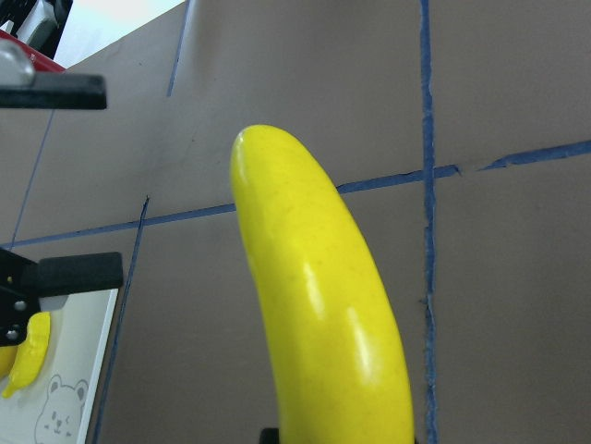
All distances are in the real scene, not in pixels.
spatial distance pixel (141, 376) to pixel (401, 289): 0.327 meters
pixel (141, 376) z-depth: 0.496 meters
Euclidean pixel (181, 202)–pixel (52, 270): 0.321 meters
